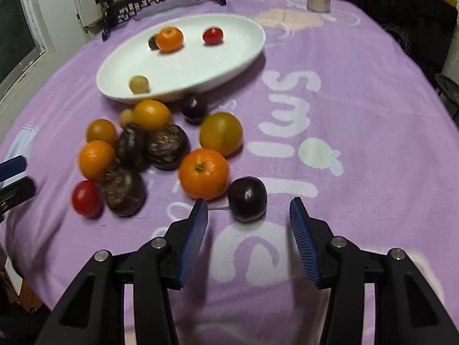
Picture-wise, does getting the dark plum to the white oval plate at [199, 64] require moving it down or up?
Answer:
up
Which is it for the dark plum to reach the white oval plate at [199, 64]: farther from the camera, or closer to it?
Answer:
farther
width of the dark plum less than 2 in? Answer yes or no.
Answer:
yes
